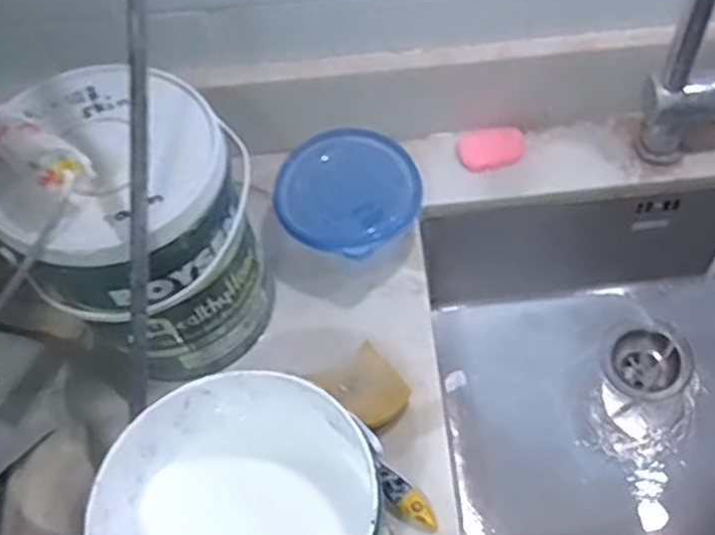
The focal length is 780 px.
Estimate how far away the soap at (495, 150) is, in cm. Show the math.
Opposite edges: (455, 154), (525, 142)
Physical span ~ 7.6 cm
Apparent span = sqrt((525 - 455)**2 + (154 - 142)**2) = 71 px
Distance from the camera = focal length * physical span / apparent span = 780 * 7.6 / 71 = 83.5 cm
